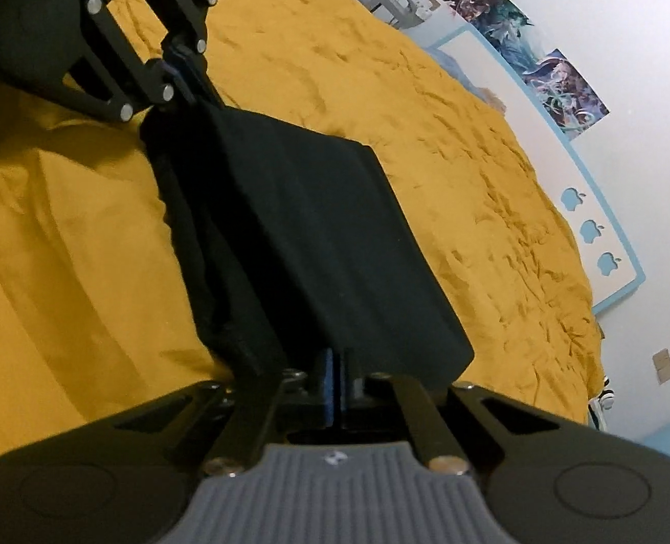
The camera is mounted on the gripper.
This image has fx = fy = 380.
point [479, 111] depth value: 1.25 meters
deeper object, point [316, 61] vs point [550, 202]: point [550, 202]
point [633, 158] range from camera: 1.31 meters
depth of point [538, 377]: 0.57 meters
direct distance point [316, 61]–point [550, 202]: 1.10 meters
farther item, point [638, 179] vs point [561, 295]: point [638, 179]
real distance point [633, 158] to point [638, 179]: 0.10 meters
